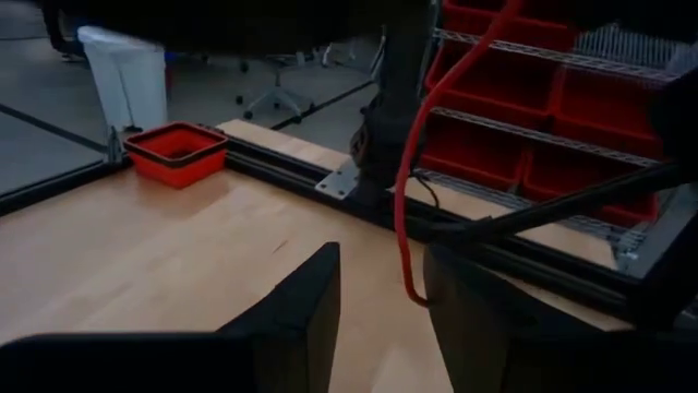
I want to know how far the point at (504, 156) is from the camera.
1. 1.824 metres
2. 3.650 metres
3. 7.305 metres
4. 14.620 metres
1

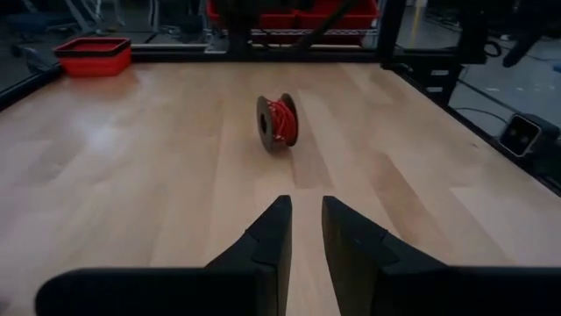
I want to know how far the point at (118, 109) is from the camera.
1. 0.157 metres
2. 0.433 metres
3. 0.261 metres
2

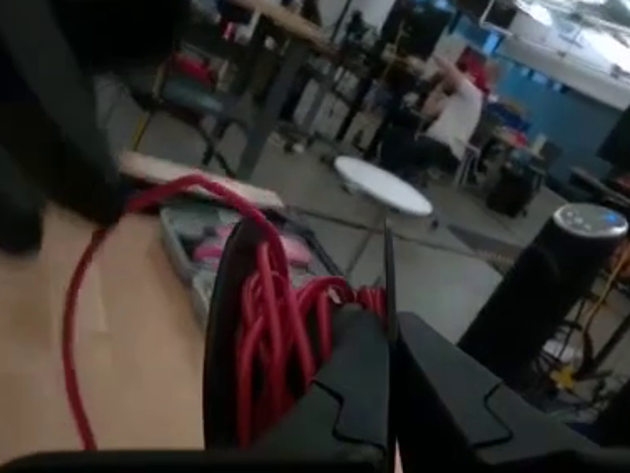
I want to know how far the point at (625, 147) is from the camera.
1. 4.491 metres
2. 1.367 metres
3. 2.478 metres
3

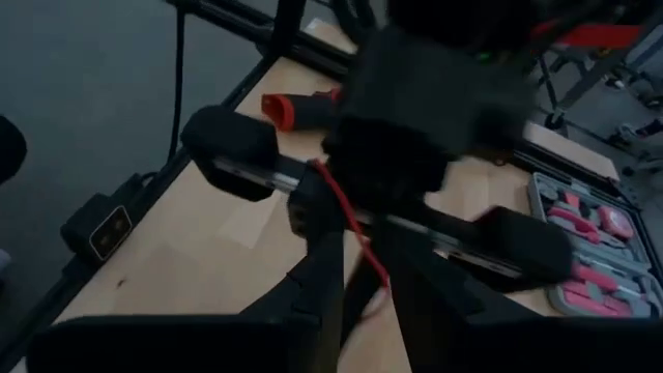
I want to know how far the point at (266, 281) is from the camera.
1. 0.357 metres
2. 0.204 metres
1

